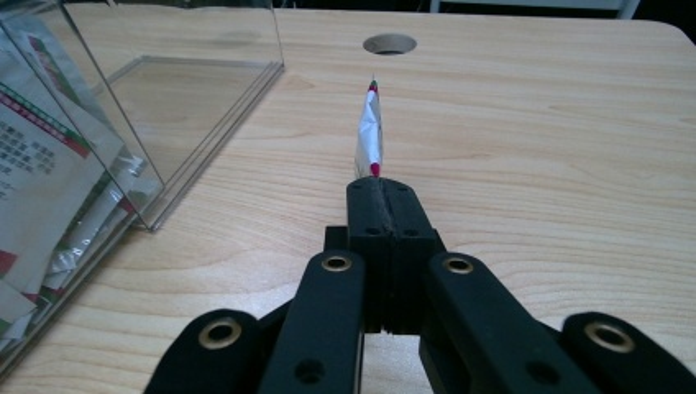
What distance separates the point at column 667, row 322 from the camera? 13.9 cm
does the point at column 531, row 294 sit further than 6 cm away from the lens
Return a boolean. true
Which of the two, the point at column 614, row 307 or the point at column 652, row 207, is further from the camera? the point at column 652, row 207
Taking depth into account, what's the distance between the point at column 614, row 307 and the point at column 238, row 220? 17.4 cm
Is it the case that the point at column 273, row 178 lies farther from the camera than the point at column 641, row 32? Return a boolean. false
Would the point at column 238, row 220 be more than 12 cm from the camera in this shot? Return a boolean. true
